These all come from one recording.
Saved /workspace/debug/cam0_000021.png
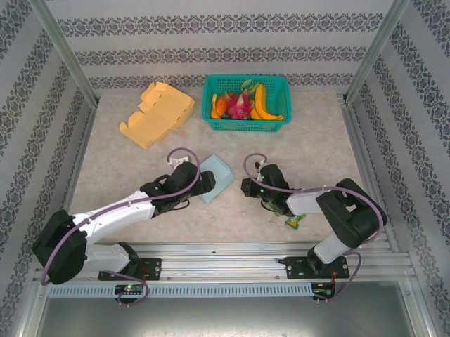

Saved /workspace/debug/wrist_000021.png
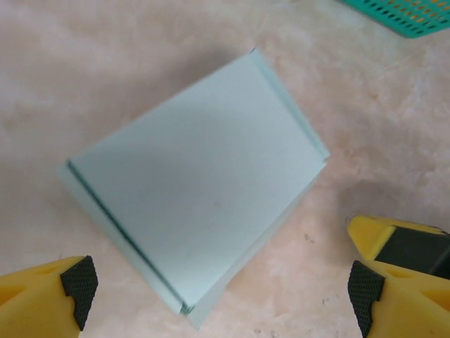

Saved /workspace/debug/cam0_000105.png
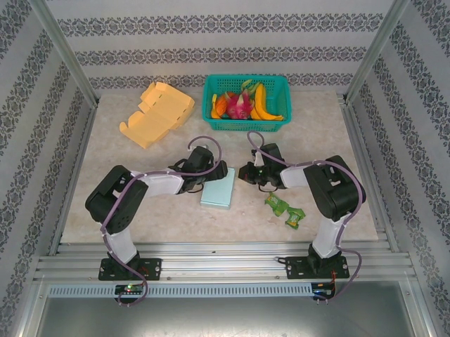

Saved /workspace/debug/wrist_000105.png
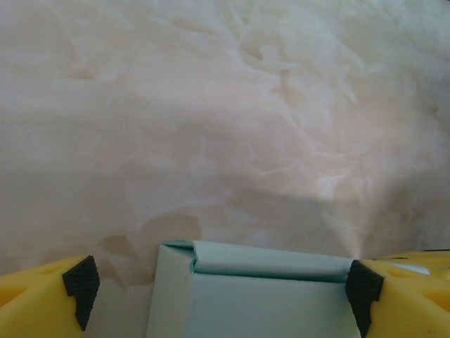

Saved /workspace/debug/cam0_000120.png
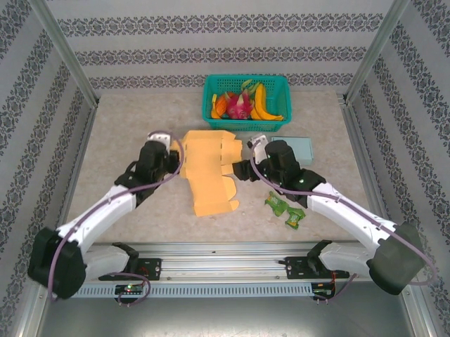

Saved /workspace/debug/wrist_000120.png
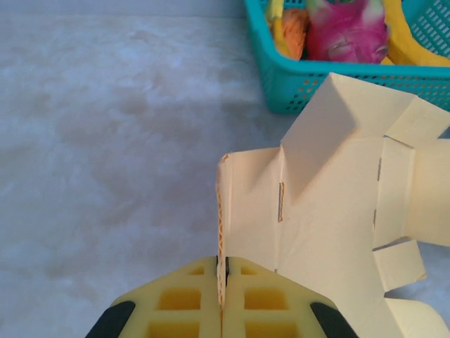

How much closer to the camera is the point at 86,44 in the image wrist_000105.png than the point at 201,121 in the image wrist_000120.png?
0.235 meters

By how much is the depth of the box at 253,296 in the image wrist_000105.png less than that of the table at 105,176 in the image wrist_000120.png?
0.211 meters

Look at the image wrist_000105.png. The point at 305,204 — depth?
0.144 meters

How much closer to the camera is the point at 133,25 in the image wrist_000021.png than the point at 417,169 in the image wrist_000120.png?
0.033 meters

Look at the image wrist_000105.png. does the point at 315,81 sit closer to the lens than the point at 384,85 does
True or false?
true

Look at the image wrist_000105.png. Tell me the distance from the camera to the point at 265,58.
0.150 meters

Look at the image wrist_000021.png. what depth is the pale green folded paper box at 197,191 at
0.163 meters

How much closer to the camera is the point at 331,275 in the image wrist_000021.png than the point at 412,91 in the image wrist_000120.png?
0.086 meters

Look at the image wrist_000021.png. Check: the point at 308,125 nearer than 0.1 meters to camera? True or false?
false

